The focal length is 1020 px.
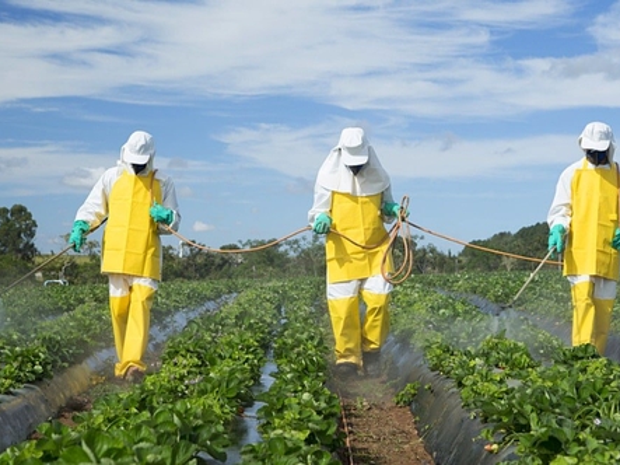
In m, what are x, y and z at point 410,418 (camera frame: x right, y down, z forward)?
(0.81, 1.50, 8.18)

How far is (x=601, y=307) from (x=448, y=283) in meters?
18.8

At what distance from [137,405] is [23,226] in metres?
49.1

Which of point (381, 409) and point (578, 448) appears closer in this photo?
point (578, 448)

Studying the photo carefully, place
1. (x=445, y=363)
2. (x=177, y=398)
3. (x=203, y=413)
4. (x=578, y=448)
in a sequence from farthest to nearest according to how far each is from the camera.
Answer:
(x=445, y=363) > (x=177, y=398) > (x=203, y=413) > (x=578, y=448)

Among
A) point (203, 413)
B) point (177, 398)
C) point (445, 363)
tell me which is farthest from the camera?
point (445, 363)

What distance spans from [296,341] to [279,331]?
1.64 meters

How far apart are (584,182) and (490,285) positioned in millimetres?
14627

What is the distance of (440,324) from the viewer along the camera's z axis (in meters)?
10.5

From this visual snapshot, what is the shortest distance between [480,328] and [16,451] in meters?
6.13

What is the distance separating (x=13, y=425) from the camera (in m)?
6.83

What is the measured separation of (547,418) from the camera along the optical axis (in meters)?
4.65

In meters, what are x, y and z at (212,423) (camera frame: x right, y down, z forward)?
(-0.48, 0.94, 5.00)

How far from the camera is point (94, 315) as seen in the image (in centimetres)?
1236

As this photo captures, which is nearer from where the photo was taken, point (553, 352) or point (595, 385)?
point (595, 385)

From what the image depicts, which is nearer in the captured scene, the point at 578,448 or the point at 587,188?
the point at 578,448

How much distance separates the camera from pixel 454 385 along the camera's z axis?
7169mm

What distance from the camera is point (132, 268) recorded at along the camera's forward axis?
8.48 m

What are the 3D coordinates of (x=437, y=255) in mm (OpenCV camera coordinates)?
(5971, 1083, 47387)

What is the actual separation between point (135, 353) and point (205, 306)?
13.6m

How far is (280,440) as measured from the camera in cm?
434

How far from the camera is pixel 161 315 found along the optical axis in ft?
53.8

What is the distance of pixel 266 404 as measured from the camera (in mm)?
6298
